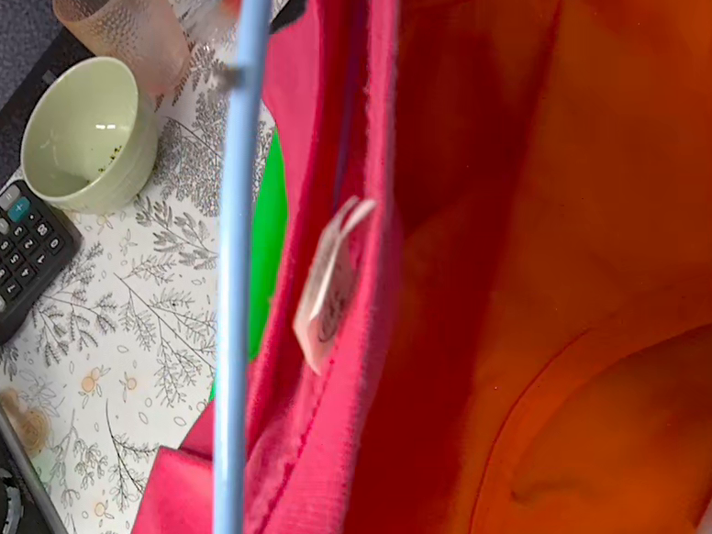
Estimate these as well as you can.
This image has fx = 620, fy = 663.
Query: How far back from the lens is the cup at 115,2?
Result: Its depth is about 44.8 cm.
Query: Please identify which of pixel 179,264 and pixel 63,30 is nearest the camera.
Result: The nearer one is pixel 179,264.
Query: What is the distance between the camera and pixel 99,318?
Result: It's roughly 46.4 cm from the lens.
